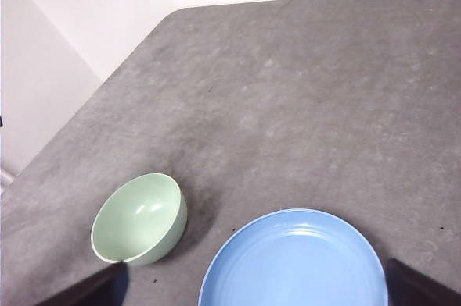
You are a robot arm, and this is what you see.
> Which direction and how far sideways to align the fingertips with the blue plate at (293,291)?
Right 3.9 cm.
> Along the approach direction, how far must the gripper still advance to reach the blue plate at (293,291)?
21.0 cm.
> Self-check: in my camera frame, up or down to aim at the blue plate at (293,291)?
Down.
